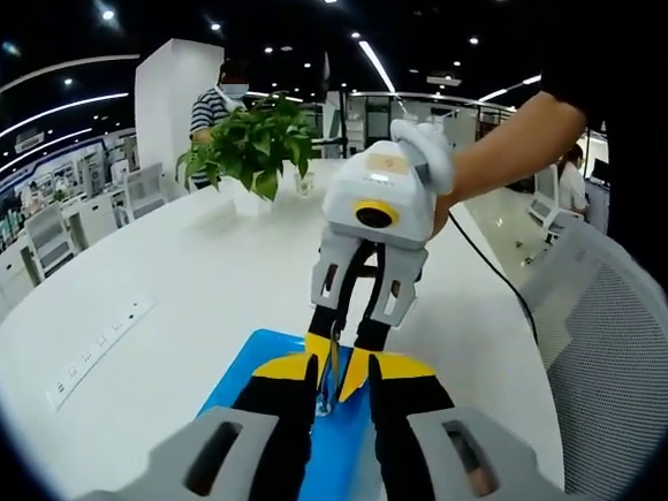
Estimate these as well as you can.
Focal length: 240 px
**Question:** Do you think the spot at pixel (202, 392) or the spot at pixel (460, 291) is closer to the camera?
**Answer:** spot at pixel (202, 392)

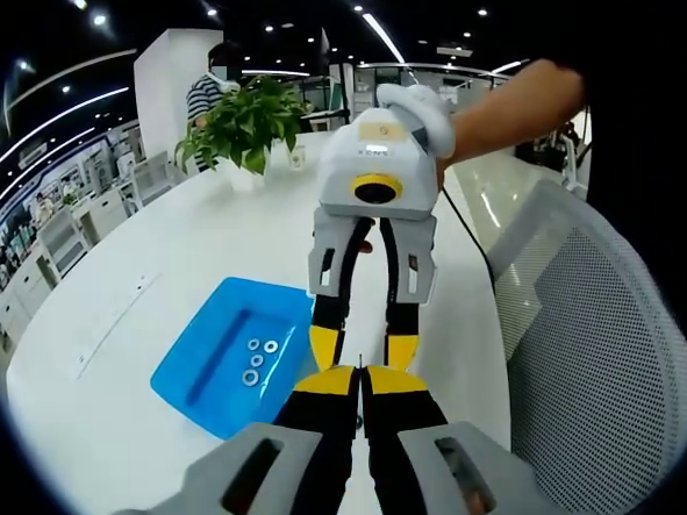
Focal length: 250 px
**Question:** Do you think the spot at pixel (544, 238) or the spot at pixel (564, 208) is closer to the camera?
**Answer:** spot at pixel (564, 208)

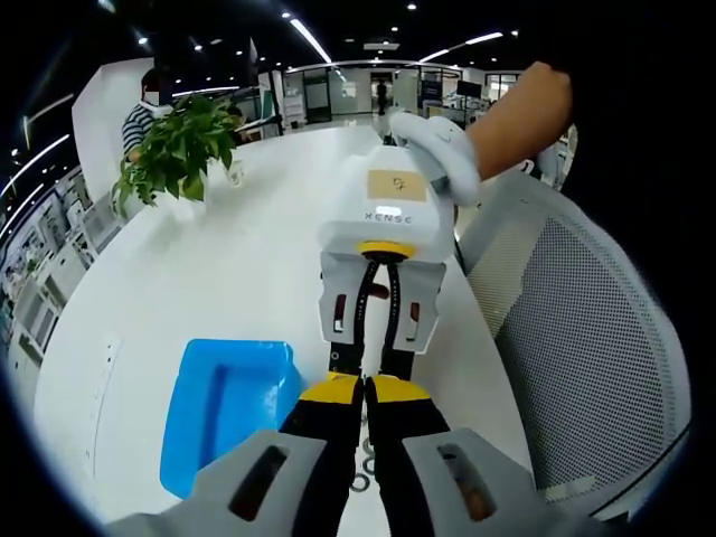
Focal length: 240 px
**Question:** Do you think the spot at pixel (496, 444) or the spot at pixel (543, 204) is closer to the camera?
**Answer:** spot at pixel (496, 444)

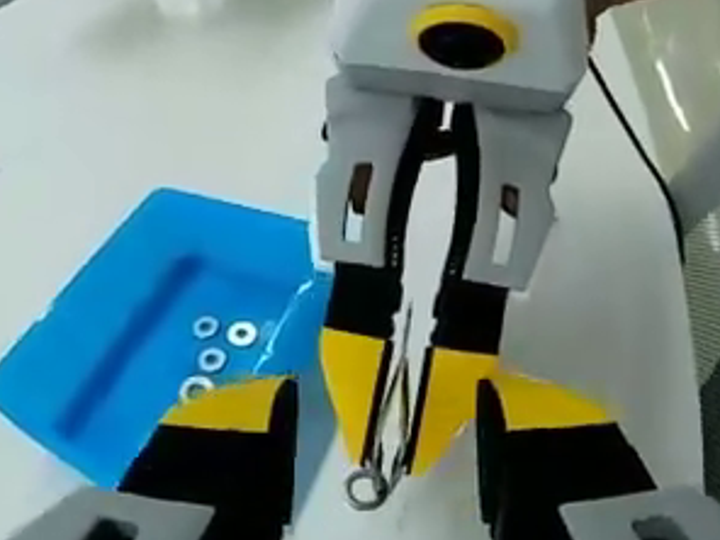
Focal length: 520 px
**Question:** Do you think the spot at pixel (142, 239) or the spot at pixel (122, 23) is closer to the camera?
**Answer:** spot at pixel (142, 239)

